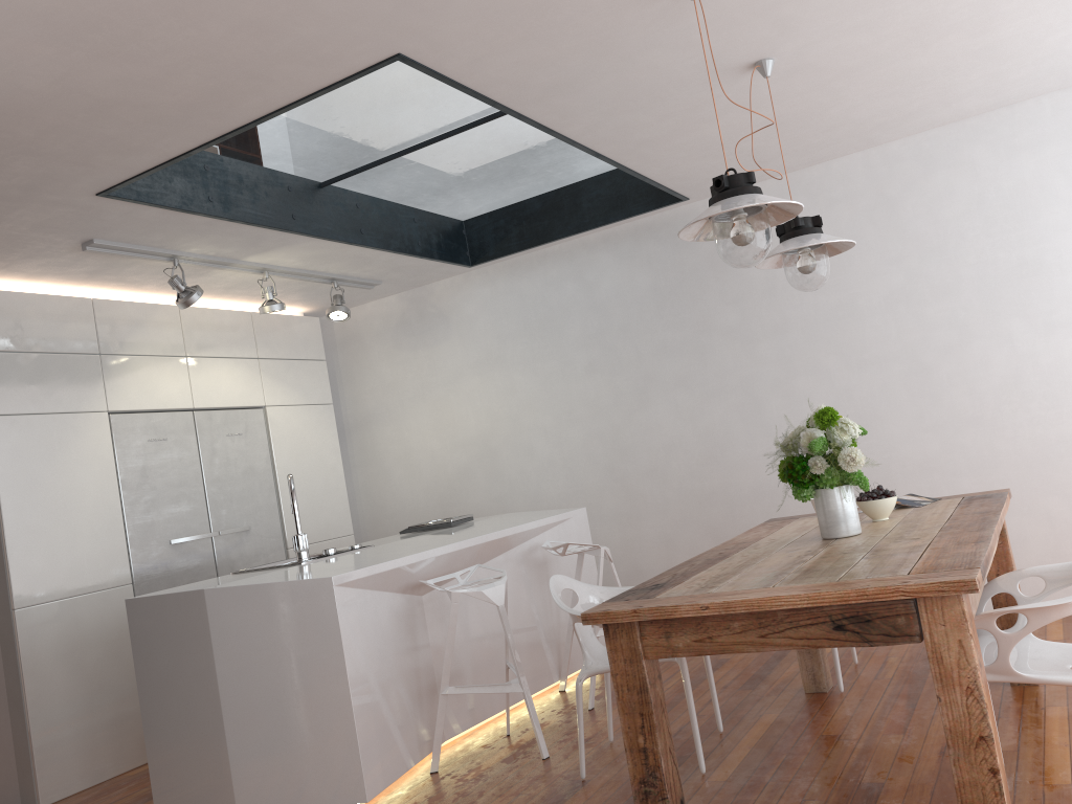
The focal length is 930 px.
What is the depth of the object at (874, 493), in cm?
335.5
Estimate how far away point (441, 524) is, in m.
5.151
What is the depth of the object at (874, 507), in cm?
335.1
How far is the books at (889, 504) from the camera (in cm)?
370.8
